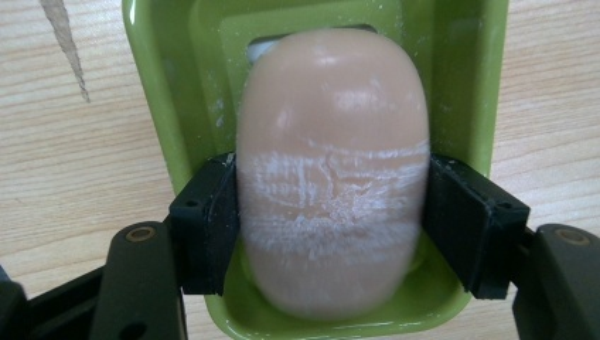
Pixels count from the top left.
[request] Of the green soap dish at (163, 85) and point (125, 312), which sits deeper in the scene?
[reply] The green soap dish at (163, 85) is farther.
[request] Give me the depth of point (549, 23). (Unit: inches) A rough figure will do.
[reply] Its depth is about 4in.
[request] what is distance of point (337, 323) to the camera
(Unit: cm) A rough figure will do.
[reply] About 9cm from the camera.
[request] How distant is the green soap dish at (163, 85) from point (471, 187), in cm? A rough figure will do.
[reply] I'd say 8cm.
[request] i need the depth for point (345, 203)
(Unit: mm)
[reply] Estimated at 77mm.
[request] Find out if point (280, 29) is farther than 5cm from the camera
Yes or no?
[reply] yes
